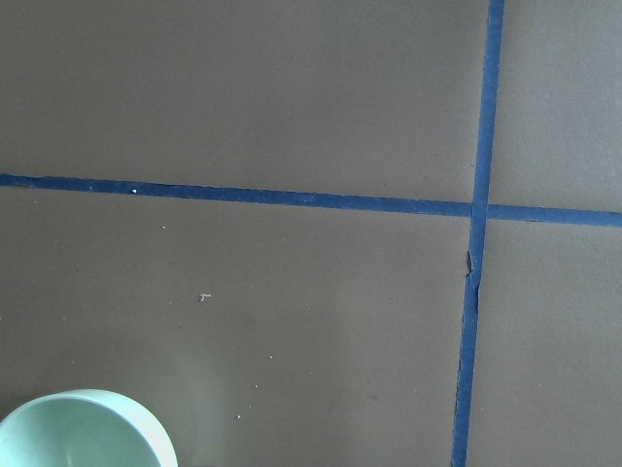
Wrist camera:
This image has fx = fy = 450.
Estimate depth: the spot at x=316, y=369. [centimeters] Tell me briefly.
Close to 33.0 centimeters.
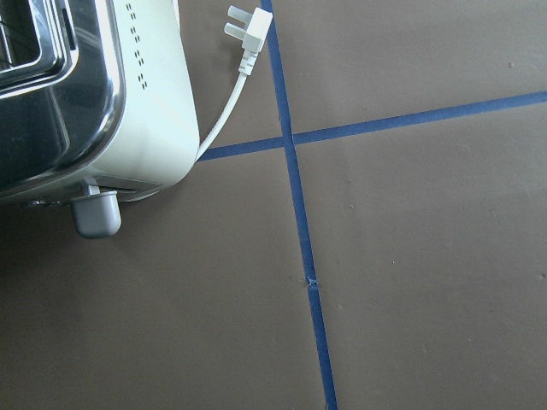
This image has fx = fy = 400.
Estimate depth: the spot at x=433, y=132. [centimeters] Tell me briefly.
Close to 35.5 centimeters.
